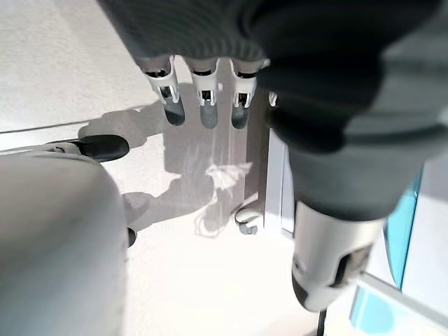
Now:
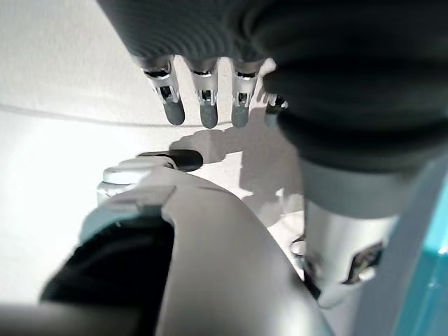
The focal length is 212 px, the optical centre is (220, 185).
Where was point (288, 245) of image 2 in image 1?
[224, 219]
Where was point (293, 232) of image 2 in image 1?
[227, 206]
